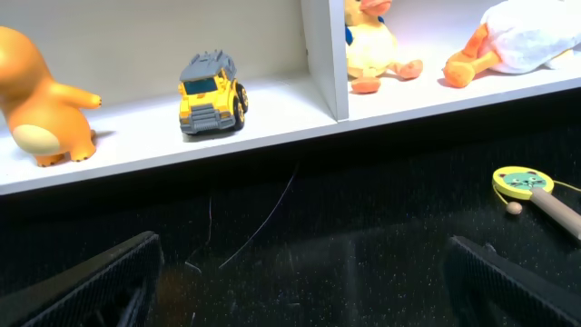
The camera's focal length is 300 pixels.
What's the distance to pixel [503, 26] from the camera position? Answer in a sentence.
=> Relative to the camera, pixel [503, 26] sits at a depth of 30.1 cm.
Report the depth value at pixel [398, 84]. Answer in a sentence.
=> Pixel [398, 84] is at a depth of 34.8 cm.
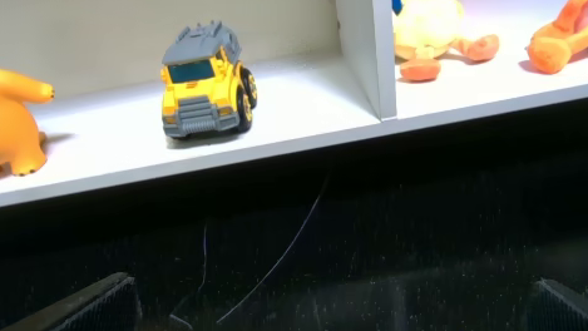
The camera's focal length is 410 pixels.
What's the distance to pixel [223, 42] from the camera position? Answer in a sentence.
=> Relative to the camera, pixel [223, 42] sits at a depth of 31.5 cm.
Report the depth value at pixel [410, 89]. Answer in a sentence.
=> Pixel [410, 89] is at a depth of 33.0 cm.
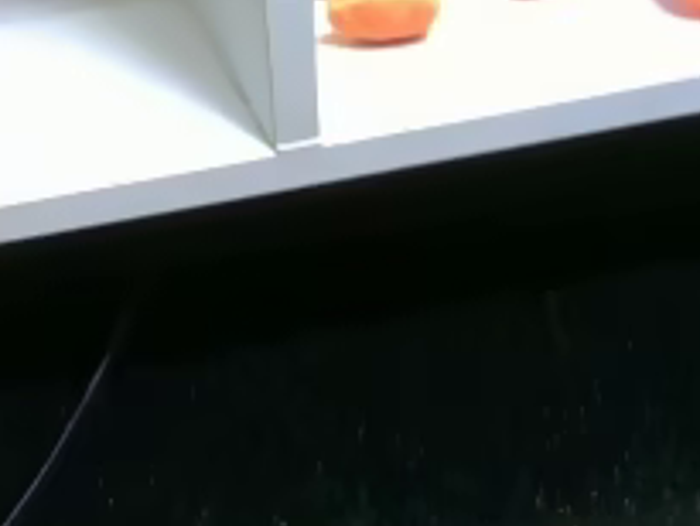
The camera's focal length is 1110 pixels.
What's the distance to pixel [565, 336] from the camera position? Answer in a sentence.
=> Relative to the camera, pixel [565, 336] sits at a depth of 40.1 cm.
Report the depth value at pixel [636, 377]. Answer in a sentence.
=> Pixel [636, 377] is at a depth of 38.3 cm.
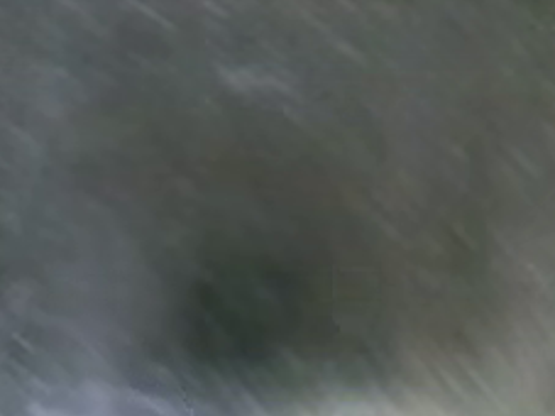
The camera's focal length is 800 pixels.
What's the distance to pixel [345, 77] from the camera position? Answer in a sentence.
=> Relative to the camera, pixel [345, 77] sits at a depth of 23.7 cm.
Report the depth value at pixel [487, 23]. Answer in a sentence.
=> Pixel [487, 23] is at a depth of 24.1 cm.
